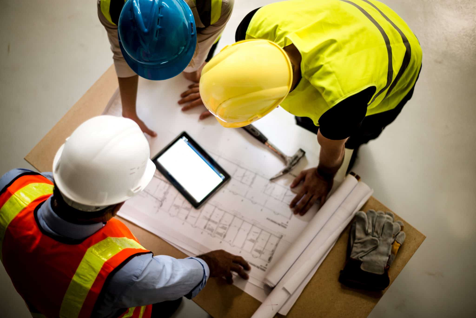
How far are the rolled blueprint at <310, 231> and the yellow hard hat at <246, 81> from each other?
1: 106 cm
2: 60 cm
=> 2
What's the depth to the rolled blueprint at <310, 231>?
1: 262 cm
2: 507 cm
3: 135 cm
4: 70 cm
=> 3
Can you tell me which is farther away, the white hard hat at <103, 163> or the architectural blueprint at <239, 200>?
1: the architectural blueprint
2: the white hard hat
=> 1
